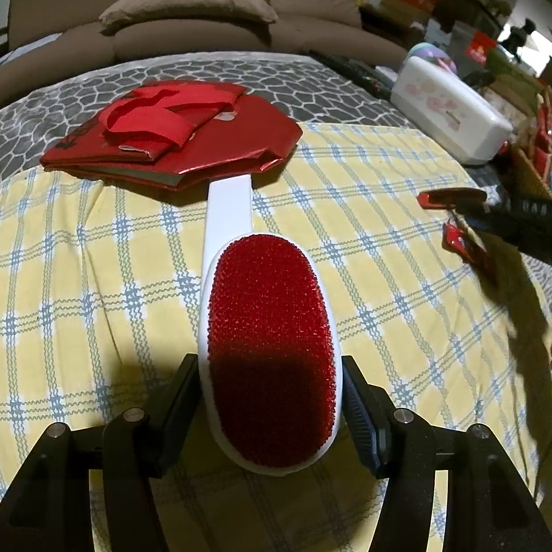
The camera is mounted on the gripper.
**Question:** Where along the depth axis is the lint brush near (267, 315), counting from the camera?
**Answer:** 11.1 cm

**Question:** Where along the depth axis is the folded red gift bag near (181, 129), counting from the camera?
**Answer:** 14.0 cm

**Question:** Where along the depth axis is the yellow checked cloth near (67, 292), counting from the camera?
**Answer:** 12.0 cm

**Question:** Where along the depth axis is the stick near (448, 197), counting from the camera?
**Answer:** 20.3 cm

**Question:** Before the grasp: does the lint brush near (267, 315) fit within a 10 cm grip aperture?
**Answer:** Yep

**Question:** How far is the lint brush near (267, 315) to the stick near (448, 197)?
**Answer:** 20.8 cm

